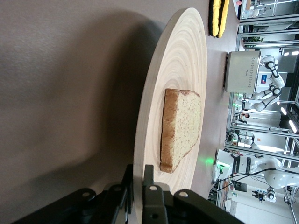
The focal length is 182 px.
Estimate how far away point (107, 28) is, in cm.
16.8
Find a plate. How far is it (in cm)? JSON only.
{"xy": [183, 56], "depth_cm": 25.3}
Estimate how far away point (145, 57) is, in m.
0.24
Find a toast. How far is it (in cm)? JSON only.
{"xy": [180, 128], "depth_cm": 26.0}
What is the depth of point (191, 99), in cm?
28.3
